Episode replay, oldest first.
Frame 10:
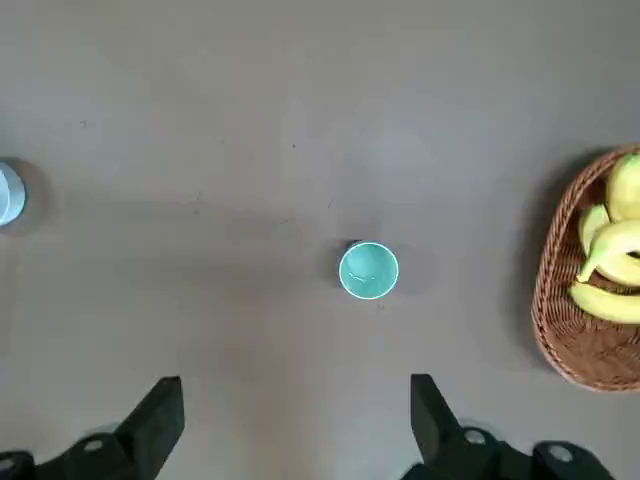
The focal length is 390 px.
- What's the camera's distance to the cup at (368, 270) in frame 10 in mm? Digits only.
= 565
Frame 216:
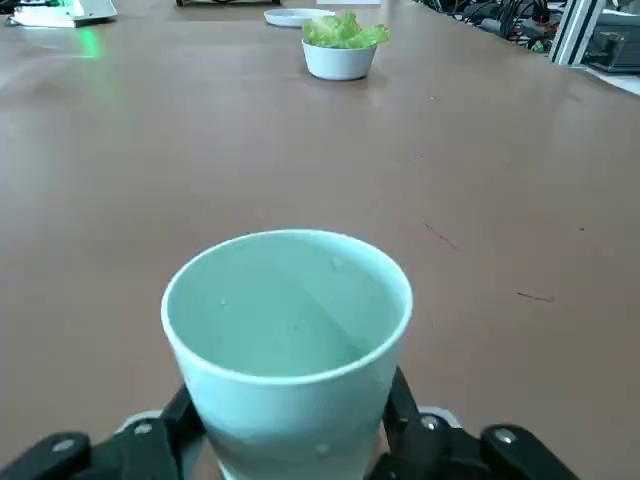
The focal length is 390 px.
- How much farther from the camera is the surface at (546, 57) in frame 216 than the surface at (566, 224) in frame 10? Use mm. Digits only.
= 227
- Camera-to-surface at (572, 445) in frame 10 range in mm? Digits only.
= 91
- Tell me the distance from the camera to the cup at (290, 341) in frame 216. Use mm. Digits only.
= 154
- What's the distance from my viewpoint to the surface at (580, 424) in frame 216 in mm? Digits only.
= 174
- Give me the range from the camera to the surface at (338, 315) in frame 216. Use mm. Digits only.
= 146
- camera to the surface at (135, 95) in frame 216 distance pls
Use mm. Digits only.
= 526
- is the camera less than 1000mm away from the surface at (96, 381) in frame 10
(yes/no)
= Yes
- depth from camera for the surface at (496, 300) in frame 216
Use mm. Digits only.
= 234
